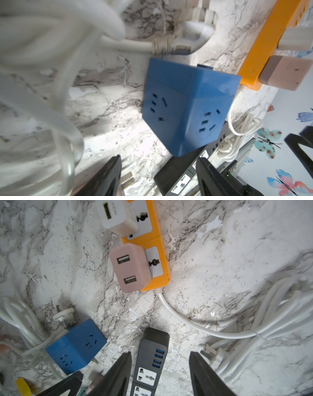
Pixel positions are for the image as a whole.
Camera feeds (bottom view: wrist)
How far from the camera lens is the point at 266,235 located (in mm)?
138

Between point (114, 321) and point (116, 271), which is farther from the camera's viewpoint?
point (114, 321)

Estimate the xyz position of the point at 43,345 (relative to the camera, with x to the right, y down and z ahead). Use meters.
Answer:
(-0.215, 0.085, 0.206)

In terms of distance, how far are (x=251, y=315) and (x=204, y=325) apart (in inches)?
2.77

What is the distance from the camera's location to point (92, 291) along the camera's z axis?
0.205 meters

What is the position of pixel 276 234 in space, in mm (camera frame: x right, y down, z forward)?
(148, -73, 136)

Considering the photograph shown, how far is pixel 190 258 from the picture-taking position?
0.525ft

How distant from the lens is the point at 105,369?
10.33 inches

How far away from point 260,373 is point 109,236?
341 mm

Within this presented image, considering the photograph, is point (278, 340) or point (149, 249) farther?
point (278, 340)

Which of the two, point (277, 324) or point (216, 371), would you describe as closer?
point (277, 324)

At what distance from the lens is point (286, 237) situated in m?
0.135

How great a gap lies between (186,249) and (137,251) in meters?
0.084

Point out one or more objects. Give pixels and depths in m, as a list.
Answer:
- white plug [116,215]: 0.100 m
- pink plug [131,268]: 0.101 m
- orange socket strip [157,243]: 0.132 m

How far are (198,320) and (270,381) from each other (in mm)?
171

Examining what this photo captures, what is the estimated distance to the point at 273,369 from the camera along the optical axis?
0.190 m

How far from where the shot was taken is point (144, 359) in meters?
0.192

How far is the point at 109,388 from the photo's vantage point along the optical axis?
6.3 centimetres
